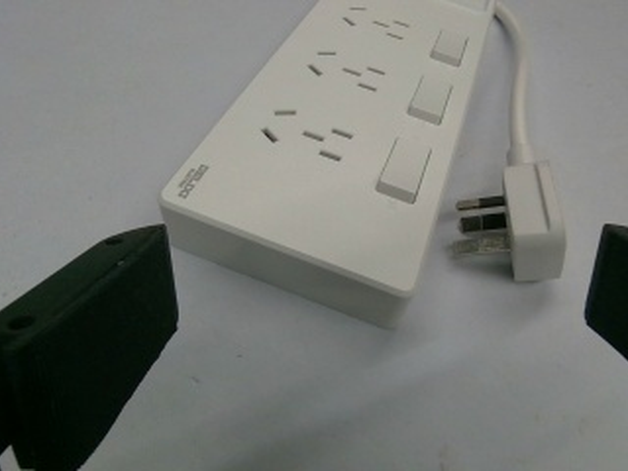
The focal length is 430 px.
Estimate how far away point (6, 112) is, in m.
0.174
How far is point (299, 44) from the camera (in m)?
0.187
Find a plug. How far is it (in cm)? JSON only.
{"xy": [530, 222], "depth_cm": 13.8}
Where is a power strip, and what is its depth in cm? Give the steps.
Location: (320, 167)
Edges: (241, 98), (449, 168)
Apparent span = √((449 - 241)² + (168 - 98)²) = 219 px
Actual span ≈ 8.3 cm
Depth = focal length × actual span / apparent span = 430 × 8.3 / 219 = 16.3 cm
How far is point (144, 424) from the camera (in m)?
0.119
